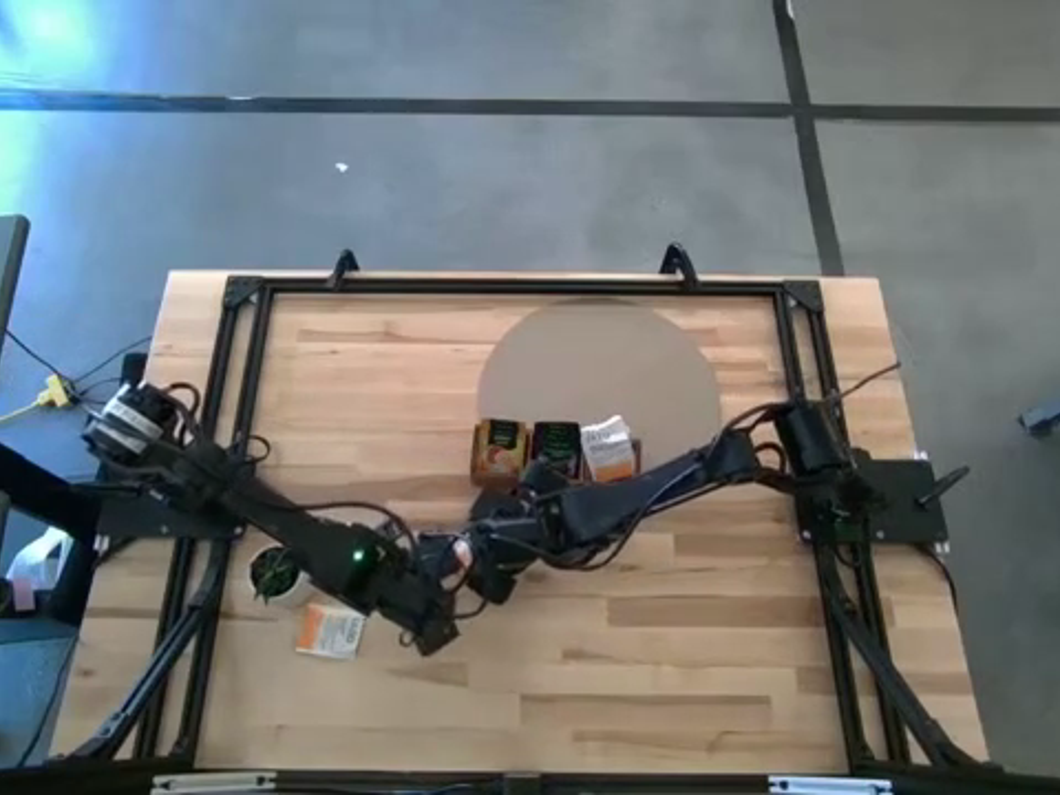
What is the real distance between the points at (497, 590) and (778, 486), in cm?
37.9
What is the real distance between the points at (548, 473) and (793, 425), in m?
0.344
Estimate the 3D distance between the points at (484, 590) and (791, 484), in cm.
40.2
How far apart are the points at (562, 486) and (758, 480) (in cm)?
31.2
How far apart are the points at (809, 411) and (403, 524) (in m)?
0.519
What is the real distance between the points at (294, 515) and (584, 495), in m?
0.308
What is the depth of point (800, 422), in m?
0.706
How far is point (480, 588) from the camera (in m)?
0.892
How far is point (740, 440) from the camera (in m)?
0.694
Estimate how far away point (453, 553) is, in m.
0.869
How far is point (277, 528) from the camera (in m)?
0.704
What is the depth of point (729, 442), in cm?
69.5
